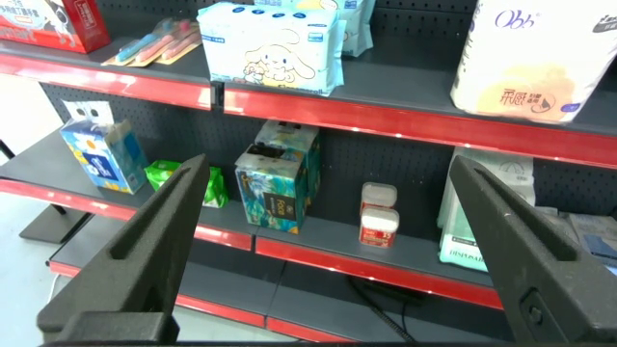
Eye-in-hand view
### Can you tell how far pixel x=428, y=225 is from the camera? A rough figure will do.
79 cm

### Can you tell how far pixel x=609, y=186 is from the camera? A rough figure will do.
74 cm

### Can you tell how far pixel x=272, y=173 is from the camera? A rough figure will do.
65 cm

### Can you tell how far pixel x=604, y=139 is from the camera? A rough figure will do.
40 cm

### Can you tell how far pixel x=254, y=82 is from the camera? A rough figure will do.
49 cm

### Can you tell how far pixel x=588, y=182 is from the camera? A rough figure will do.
75 cm

